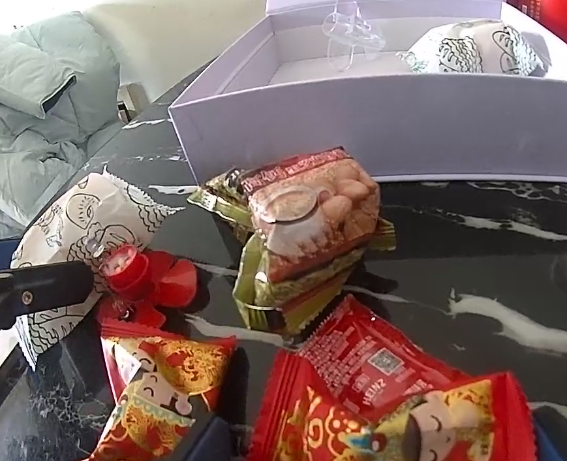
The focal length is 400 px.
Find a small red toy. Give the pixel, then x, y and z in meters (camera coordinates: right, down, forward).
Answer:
(136, 271), at (-0.062, 0.014, 0.159)

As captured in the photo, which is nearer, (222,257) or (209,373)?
(209,373)

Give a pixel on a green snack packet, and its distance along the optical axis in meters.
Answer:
[306,225], 0.120 meters

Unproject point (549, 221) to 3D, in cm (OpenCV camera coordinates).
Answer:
(12.2, -0.9, 15.8)

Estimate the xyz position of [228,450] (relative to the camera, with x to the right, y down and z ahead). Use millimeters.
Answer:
(-19, 63, 105)

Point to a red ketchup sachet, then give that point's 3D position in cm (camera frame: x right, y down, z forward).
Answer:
(365, 362), at (2.6, 4.3, 12.3)

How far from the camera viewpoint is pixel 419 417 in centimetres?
8.7

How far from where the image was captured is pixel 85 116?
0.799m

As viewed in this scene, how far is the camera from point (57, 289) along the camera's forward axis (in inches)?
6.04

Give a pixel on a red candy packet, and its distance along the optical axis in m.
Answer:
(397,460), 0.083 m

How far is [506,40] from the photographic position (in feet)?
0.735

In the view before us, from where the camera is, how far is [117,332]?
135 mm

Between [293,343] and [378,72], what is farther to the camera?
[378,72]

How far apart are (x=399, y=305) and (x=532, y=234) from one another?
73 mm

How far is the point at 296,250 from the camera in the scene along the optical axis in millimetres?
116

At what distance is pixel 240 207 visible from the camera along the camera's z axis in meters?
0.155

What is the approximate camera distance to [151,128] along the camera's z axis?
352 mm

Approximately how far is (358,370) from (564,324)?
0.081m

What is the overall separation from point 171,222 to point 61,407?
0.382 ft

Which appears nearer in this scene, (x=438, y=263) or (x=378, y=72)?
(x=438, y=263)
